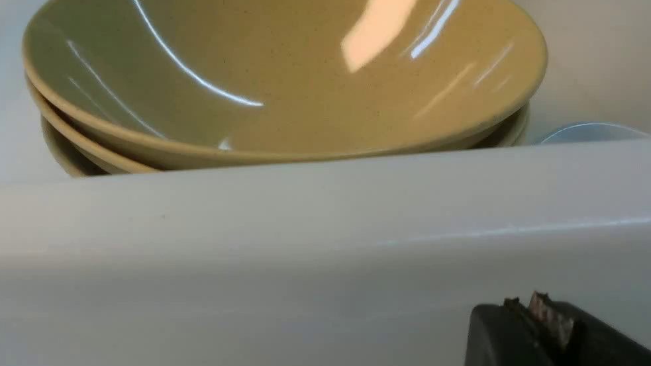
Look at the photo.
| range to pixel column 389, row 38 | 34 cm |
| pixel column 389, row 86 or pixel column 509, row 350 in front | pixel column 509, row 350 |
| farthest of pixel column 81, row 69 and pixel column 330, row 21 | pixel column 330, row 21 |
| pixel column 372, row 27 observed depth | 35 cm |
